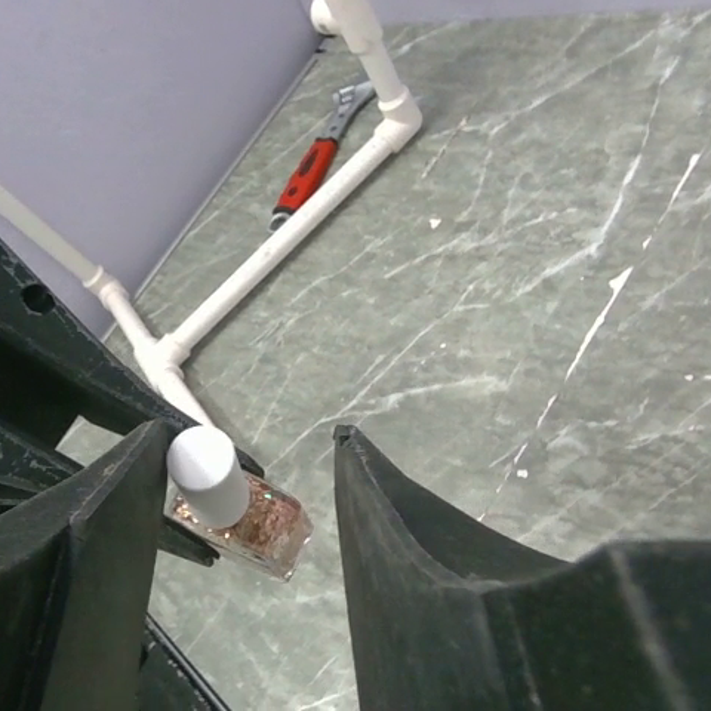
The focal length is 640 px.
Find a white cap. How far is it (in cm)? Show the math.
Location: (205, 470)
Endpoints: (180, 488), (238, 466)
Size in pixels = sqrt((238 - 180)^2 + (488 - 466)^2) = 62 px
Real size ≈ 1.4 cm
Depth = focal length * real size / size in pixels = 640 * 1.4 / 62 = 14.5 cm
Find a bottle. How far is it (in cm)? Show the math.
Location: (230, 507)
Endpoints: (204, 539), (259, 479)
Size in pixels = sqrt((259 - 204)^2 + (539 - 479)^2) = 81 px
Real size ≈ 2.1 cm
Depth = focal length * real size / size in pixels = 640 * 2.1 / 81 = 16.6 cm
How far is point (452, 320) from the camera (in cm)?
53.5
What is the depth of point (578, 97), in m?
0.584
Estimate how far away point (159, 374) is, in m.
0.653
